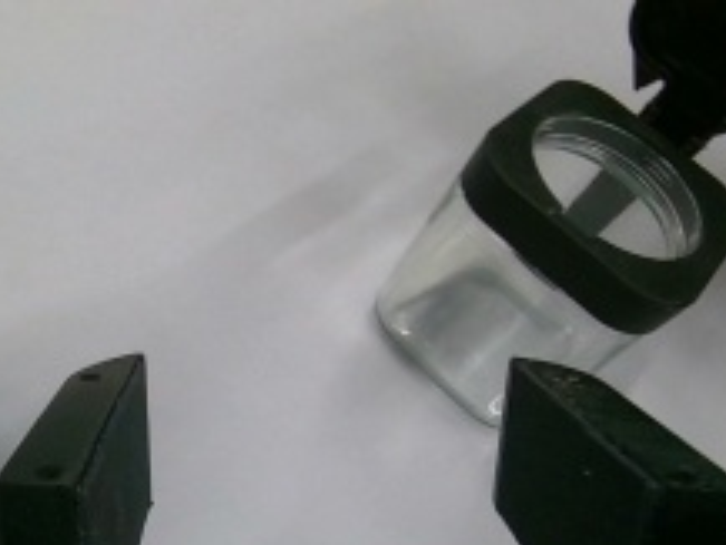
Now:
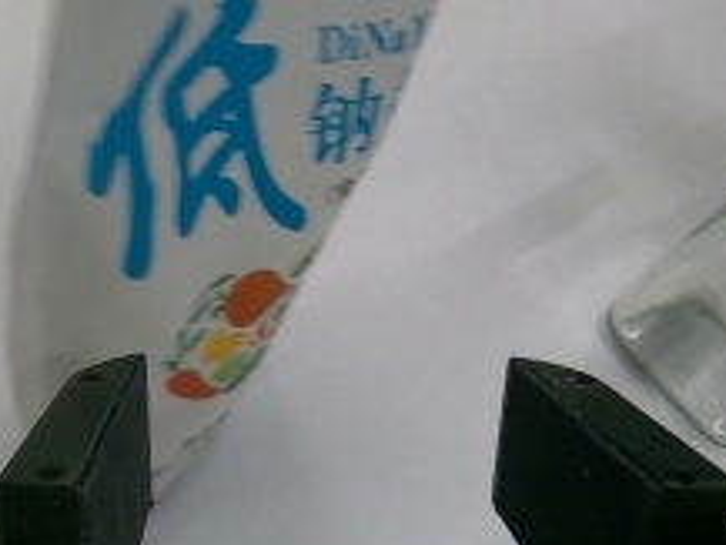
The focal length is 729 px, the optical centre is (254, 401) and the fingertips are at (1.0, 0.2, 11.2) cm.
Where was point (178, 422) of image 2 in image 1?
out of view
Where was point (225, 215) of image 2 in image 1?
out of view
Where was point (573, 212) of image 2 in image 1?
[347, 197]
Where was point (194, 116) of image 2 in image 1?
out of view
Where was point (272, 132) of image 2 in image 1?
out of view
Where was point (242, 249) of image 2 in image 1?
out of view
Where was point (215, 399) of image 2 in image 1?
out of view
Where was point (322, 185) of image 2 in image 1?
out of view
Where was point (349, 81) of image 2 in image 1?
out of view
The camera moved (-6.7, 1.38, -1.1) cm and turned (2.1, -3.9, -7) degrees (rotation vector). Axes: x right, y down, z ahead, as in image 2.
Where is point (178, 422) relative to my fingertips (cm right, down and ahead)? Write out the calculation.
In image 1: out of view, so can't triangulate
Estimated depth ≈ 16.0 cm
Right of the camera = (x - centre x) × depth / focal length = (178 - 254) × 16.0 / 729 = -1.7 cm
Down from the camera = (y - centre y) × depth / focal length = (422 - 401) × 16.0 / 729 = 0.5 cm
From the fingertips = (right, down, depth) - fingertips = (-1.7, 0.5, 16.0) - (1.0, 0.2, 11.2) = (-2.7, 0.3, 4.8) cm
Between the fingers? no
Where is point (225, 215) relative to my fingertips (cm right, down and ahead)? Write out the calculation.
In image 1: out of view, so can't triangulate
Estimated depth ≈ 12.4 cm
Right of the camera = (x - centre x) × depth / focal length = (225 - 254) × 12.4 / 729 = -0.5 cm
Down from the camera = (y - centre y) × depth / focal length = (215 - 401) × 12.4 / 729 = -3.2 cm
From the fingertips = (right, down, depth) - fingertips = (-0.5, -3.2, 12.4) - (1.0, 0.2, 11.2) = (-1.5, -3.4, 1.2) cm
Between the fingers? no
